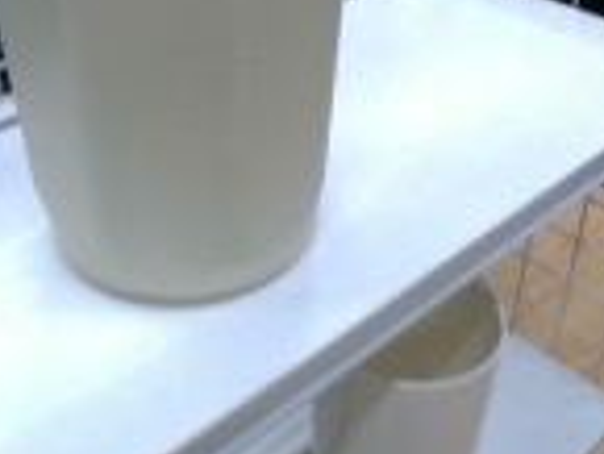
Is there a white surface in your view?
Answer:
Yes, there is a white surface in view.
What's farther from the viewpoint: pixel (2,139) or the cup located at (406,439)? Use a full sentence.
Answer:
Between pixel (2,139) and the cup located at (406,439), the greater distance from the camera belongs to the cup located at (406,439).
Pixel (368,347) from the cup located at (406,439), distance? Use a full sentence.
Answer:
The Euclidean distance from pixel (368,347) to the cup located at (406,439) measures 4.6 in.
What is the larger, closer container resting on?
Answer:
It is resting on the upper white shelf.
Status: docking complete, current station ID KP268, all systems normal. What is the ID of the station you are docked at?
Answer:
The current station ID is KP268.
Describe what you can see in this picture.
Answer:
A pale, round container stands on a white shelf with a grey edge, and a similar open-topped one sits lower down near a wire grid and a tan surface.
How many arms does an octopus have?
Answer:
Eight arms
